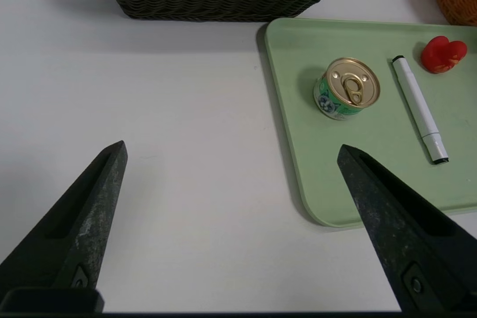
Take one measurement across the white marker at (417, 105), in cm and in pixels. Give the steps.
True span ≈ 14.8 cm
Edges: (397, 58), (442, 162)
Span in pixels = √((442 − 397)² + (162 − 58)²) = 113 px
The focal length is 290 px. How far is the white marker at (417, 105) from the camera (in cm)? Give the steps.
Distance = focal length × true span / span in pixels = 290 × 14.8 / 113 = 38.0 cm
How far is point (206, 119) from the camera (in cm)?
30.9
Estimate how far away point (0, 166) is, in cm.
25.4
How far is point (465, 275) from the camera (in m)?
0.065
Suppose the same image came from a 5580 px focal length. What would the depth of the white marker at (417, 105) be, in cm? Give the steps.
Distance = focal length × true span / span in pixels = 5580 × 14.8 / 113 = 730.8 cm
